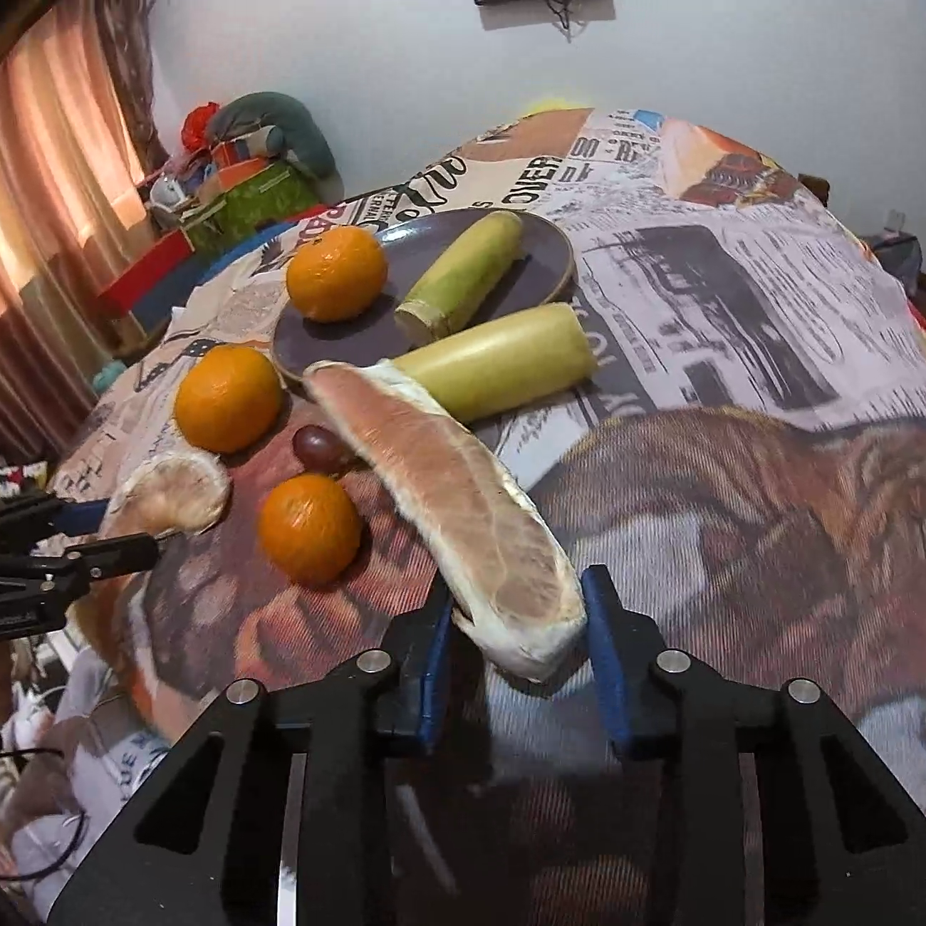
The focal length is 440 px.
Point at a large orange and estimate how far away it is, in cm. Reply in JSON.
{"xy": [335, 274], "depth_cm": 21.8}
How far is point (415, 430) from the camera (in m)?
0.118
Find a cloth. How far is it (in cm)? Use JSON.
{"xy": [786, 480], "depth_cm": 14.9}
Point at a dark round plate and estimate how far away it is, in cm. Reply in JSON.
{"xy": [414, 246], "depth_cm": 28.5}
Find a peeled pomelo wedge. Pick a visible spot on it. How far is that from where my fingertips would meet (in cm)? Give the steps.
Where the fingertips would meet: pixel (522, 594), depth ≈ 12.9 cm
Peeled pomelo wedge: pixel (508, 573), depth ≈ 10.1 cm
Forward = object depth - fingertip depth = 10.1 - 12.9 = -2.8 cm
Right of the fingertips ≈ -0.3 cm
Down from the fingertips ≈ -1.3 cm
Straight-line distance = sqrt(forward^2 + right^2 + down^2) = sqrt((-2.8)^2 + (-0.3)^2 + (-1.3)^2) = 3.1 cm
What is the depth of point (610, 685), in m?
0.078
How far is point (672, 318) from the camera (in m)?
0.201
